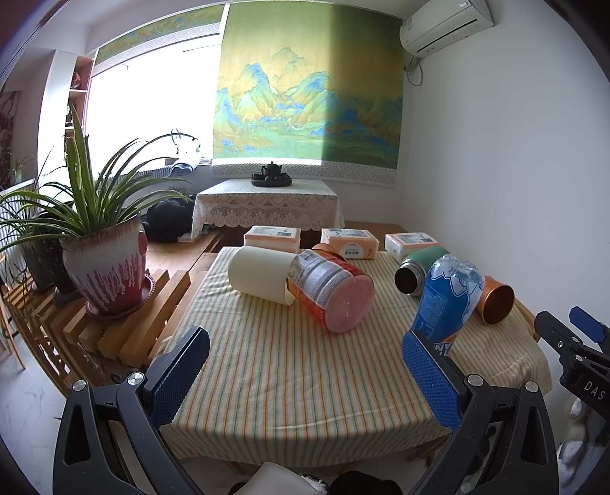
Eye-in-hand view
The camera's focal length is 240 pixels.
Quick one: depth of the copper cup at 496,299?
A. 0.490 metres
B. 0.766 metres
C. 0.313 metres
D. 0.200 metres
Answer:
C. 0.313 metres
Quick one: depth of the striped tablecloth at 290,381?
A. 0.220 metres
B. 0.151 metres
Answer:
A. 0.220 metres
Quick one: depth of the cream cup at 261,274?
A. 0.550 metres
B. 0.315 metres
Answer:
B. 0.315 metres
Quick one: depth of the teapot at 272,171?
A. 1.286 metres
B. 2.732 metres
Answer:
A. 1.286 metres
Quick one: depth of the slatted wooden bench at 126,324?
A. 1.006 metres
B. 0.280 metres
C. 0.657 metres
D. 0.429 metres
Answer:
B. 0.280 metres
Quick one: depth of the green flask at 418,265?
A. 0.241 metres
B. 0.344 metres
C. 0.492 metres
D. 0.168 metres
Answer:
B. 0.344 metres
